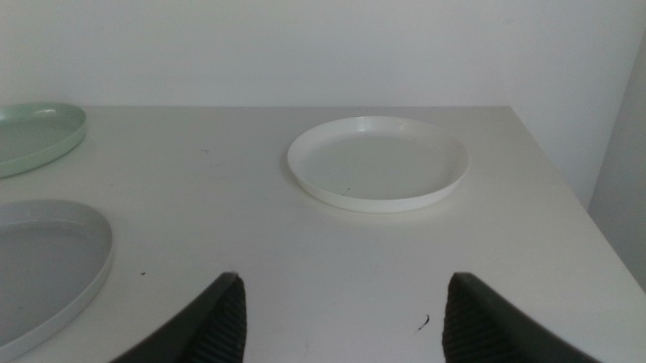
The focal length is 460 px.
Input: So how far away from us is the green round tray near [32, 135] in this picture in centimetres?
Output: 57
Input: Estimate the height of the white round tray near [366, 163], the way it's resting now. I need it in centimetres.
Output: 2
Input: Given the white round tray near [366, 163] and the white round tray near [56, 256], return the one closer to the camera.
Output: white round tray near [56, 256]
